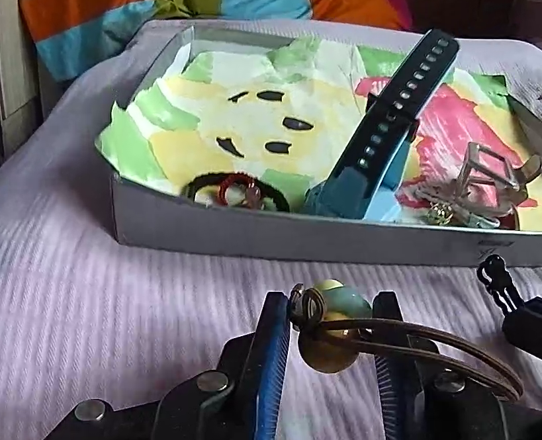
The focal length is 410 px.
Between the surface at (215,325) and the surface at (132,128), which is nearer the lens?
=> surface at (215,325)
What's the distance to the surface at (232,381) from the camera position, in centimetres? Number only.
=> 8.3
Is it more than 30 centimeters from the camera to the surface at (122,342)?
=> No
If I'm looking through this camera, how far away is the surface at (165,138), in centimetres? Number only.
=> 22.7
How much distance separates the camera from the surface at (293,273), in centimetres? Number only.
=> 17.9
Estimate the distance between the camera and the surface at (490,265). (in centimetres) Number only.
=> 17.5
